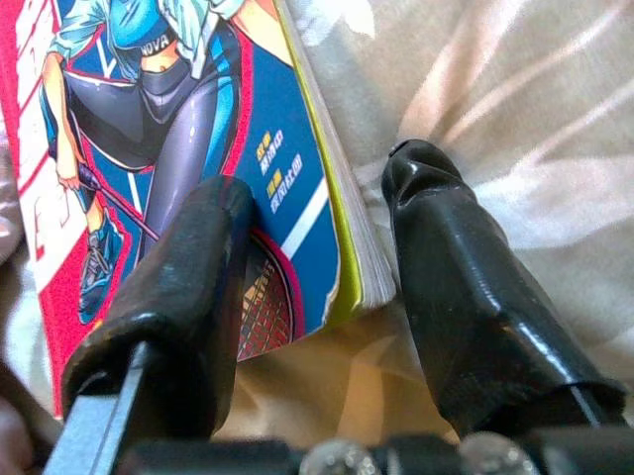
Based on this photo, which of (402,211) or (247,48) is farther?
(247,48)

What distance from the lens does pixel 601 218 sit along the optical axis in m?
0.078

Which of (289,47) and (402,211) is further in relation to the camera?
(289,47)

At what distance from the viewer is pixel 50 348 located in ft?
0.479

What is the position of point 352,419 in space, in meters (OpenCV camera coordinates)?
(0.010, 0.049, 0.103)

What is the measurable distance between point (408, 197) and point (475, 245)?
2.2cm

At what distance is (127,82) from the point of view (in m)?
0.126

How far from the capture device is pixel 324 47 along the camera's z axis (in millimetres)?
103

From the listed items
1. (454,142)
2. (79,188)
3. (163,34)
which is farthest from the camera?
(79,188)

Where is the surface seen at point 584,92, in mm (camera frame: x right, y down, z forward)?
(55, -29, 80)

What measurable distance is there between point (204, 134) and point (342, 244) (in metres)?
0.054

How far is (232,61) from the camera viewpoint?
0.359 feet

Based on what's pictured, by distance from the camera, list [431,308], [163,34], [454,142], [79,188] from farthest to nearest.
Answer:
[79,188]
[163,34]
[454,142]
[431,308]

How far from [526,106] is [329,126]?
4.5 centimetres

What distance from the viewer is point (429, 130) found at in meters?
0.096

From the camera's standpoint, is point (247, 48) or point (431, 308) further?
point (247, 48)

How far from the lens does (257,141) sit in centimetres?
10.2

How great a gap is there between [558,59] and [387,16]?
41 mm

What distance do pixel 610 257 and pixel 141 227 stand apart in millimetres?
123

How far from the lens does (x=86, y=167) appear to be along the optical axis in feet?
0.450

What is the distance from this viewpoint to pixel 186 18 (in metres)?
0.114

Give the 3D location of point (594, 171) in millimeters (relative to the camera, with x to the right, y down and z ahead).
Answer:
(57, -12, 80)
